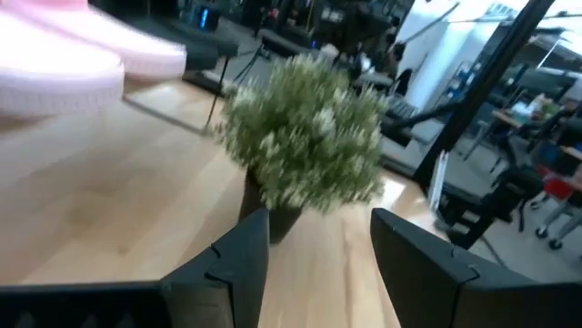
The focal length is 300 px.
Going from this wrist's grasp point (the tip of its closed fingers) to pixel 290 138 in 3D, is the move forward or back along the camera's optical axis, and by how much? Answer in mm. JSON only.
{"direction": "forward", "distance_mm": 187}

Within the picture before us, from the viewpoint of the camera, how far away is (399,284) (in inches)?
3.28

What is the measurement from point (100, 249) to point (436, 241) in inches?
12.47

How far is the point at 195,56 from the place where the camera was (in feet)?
1.150

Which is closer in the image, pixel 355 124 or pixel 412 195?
pixel 355 124

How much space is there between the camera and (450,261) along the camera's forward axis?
6.5 centimetres

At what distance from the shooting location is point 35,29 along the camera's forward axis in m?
0.209

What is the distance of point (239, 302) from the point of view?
0.213 feet

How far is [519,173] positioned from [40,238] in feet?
3.349

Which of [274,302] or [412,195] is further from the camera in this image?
[412,195]

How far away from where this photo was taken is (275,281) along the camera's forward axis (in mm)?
342

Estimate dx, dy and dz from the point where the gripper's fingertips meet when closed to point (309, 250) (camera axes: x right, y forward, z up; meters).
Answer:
(0.013, 0.300, -0.096)

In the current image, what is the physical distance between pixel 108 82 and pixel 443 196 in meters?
0.829

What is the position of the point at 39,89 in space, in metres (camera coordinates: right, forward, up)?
(-0.142, 0.163, 0.043)

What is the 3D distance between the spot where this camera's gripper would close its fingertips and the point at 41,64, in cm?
18.4

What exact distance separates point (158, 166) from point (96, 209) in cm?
12.3

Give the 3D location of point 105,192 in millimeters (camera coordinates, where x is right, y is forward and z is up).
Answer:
(-227, 352, -31)

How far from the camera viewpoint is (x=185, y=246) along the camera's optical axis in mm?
333

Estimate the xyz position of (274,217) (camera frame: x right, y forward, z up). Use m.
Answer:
(-0.023, 0.351, -0.060)

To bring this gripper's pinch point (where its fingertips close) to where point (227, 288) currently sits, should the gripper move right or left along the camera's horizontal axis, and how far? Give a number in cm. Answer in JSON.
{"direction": "left", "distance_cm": 2.3}

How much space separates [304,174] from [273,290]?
0.138m

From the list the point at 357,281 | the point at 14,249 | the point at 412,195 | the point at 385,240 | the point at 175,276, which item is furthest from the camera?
the point at 412,195

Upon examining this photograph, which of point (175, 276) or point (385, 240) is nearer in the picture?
point (175, 276)

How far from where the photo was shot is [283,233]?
379 mm

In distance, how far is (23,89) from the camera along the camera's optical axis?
159 millimetres

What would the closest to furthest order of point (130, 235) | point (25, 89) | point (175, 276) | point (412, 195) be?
1. point (175, 276)
2. point (25, 89)
3. point (130, 235)
4. point (412, 195)

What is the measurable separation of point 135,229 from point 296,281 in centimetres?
19.4
